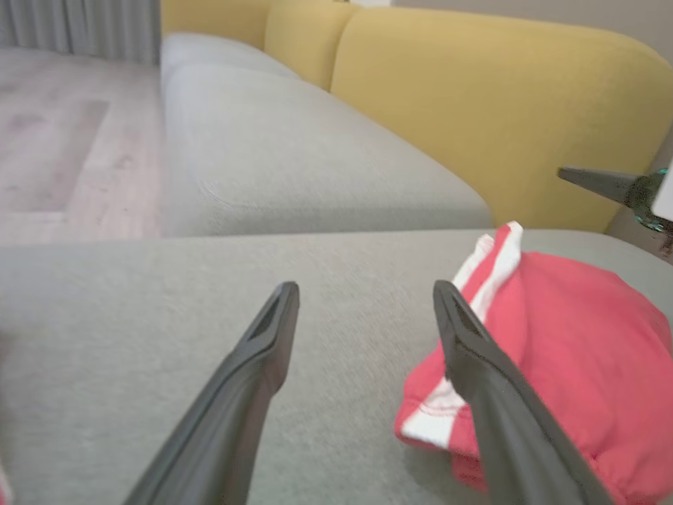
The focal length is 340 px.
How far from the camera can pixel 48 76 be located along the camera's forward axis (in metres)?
2.074

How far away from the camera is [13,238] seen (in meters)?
0.840

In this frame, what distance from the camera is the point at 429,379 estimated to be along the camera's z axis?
0.534ft

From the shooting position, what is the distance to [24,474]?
0.432ft

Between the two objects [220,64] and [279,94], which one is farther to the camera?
[220,64]

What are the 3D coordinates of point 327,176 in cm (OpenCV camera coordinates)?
(-1.3, -11.9, 54.6)

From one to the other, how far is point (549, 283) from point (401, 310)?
146 mm

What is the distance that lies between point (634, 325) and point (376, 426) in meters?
0.225

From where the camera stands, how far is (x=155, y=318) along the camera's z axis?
213 millimetres

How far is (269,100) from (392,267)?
705mm

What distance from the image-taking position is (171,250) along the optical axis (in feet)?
0.932

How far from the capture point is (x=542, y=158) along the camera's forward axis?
0.623 meters

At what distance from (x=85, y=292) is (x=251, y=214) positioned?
25.5cm

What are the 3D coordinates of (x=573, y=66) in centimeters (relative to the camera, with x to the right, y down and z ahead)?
(42.0, -33.2, 57.5)

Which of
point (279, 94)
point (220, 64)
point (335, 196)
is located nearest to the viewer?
point (335, 196)

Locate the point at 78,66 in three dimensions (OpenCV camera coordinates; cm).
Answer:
(-172.4, -124.2, 240.7)

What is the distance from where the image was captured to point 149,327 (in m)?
0.206

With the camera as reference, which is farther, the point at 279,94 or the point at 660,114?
the point at 279,94

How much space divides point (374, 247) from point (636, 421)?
0.776 ft

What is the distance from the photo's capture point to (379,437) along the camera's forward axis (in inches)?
6.51

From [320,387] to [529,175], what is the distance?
64.4 cm

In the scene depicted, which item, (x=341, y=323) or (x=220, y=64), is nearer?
(x=341, y=323)

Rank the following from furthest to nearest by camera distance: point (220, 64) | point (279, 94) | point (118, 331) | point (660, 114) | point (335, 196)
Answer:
point (220, 64) → point (279, 94) → point (660, 114) → point (335, 196) → point (118, 331)
